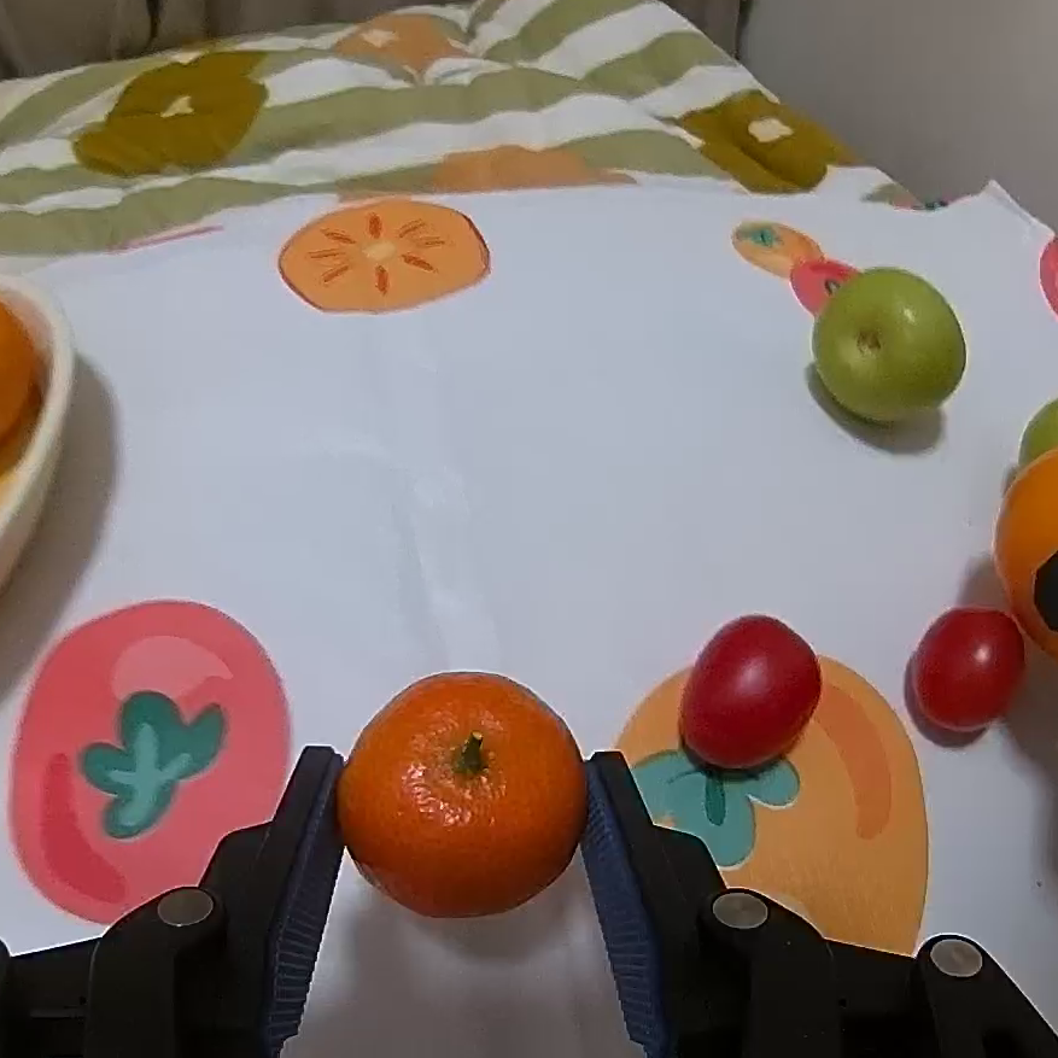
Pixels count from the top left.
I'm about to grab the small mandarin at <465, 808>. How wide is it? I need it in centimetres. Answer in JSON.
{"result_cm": 3.8}
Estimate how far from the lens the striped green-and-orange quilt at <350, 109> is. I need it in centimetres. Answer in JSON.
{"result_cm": 65.5}
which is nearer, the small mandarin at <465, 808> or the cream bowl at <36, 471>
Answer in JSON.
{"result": "small mandarin"}
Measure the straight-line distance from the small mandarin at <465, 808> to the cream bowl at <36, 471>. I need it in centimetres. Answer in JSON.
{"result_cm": 14.3}
